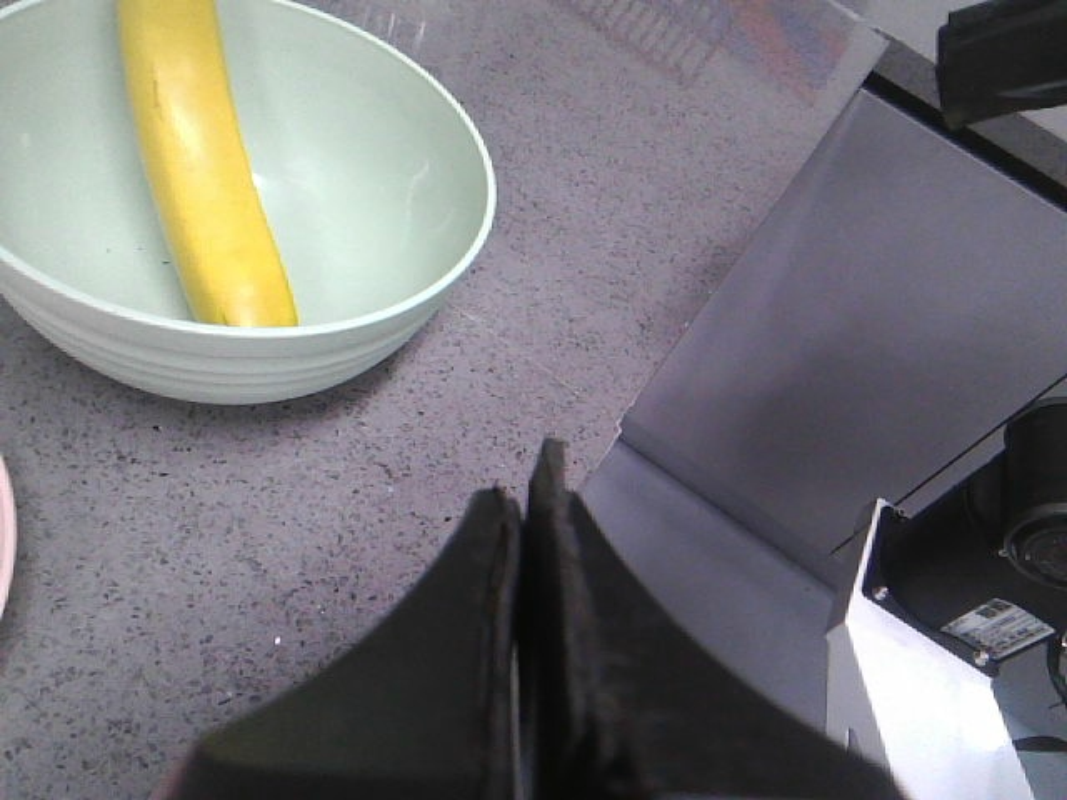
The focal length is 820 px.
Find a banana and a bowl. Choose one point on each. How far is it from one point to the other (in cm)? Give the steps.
Banana: at (235, 282), depth ≈ 32.1 cm
Bowl: at (372, 170), depth ≈ 38.6 cm
Gap in the image plane ≈ 7.2 cm
Depth gap = 38.6 − 32.1 = 6.5 cm
Distance = √(gap in the image plane² + depth gap²) = √(7.2² + 6.5²) = 9.7 cm
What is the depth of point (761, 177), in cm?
59.1
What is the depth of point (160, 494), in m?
0.308
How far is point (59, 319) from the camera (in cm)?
25.0
